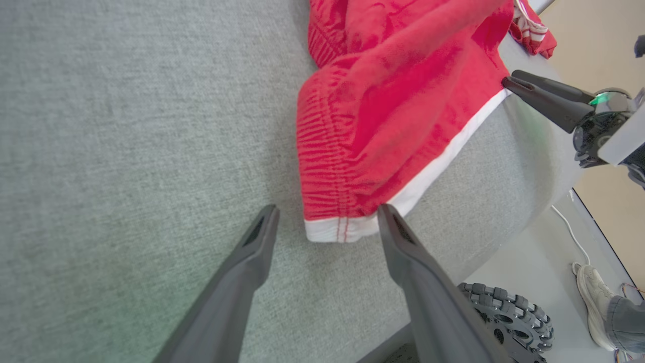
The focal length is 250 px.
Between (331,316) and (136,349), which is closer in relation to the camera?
(136,349)

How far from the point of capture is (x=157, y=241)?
8.9 cm

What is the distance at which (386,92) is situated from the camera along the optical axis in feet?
0.361

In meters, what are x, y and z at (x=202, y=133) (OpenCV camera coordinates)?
(-0.049, -0.017, 0.102)

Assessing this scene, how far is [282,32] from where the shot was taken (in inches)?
5.55

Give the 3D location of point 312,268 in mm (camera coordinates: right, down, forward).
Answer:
(-3, 44, 114)

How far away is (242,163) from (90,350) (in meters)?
0.081

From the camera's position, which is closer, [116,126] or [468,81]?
[116,126]

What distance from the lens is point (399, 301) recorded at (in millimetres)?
140

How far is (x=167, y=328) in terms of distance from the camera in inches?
3.38

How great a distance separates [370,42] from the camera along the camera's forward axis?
0.107 metres

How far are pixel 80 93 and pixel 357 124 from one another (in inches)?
4.13

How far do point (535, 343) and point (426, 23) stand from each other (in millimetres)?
519

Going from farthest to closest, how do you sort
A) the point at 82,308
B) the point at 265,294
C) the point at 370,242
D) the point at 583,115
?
the point at 583,115 → the point at 370,242 → the point at 265,294 → the point at 82,308

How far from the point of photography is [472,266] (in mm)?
191

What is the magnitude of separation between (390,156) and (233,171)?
68 mm

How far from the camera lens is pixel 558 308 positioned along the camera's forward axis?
0.647m

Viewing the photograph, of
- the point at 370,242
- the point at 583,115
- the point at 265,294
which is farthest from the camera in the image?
the point at 583,115

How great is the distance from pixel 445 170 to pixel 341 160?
0.386 feet

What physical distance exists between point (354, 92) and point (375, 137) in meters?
0.022

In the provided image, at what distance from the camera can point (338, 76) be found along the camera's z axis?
0.311ft

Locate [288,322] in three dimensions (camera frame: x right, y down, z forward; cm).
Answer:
(-1.4, 6.5, 10.7)
